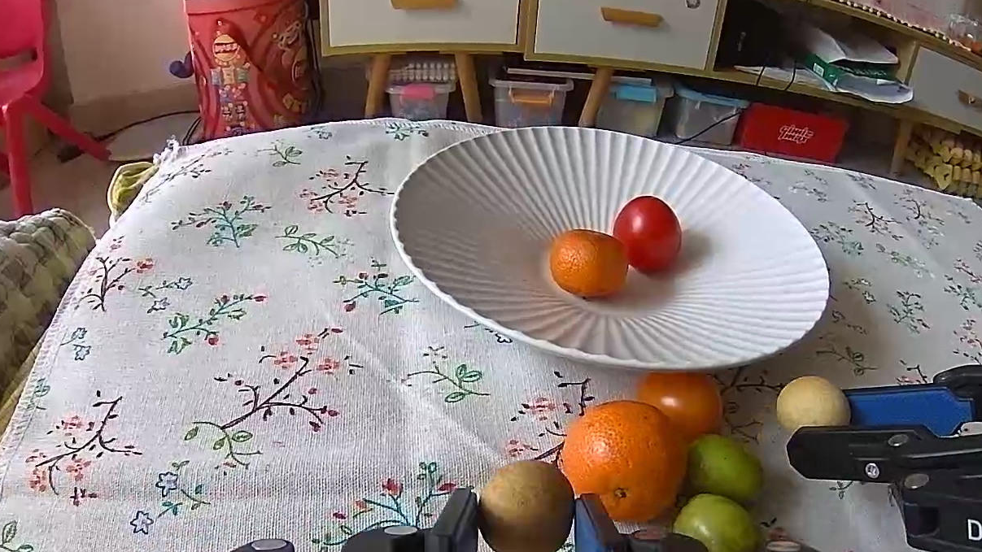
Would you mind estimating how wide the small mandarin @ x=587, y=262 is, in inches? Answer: Roughly 1.4 inches.
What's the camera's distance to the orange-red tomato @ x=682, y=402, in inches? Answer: Roughly 8.5 inches.
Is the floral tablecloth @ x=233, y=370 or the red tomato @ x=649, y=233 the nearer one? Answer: The floral tablecloth.
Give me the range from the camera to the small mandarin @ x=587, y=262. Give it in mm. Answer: Roughly 265 millimeters.
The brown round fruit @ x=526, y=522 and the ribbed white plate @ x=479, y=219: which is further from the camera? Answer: The ribbed white plate.
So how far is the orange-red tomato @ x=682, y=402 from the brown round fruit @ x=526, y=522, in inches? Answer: Roughly 3.8 inches.
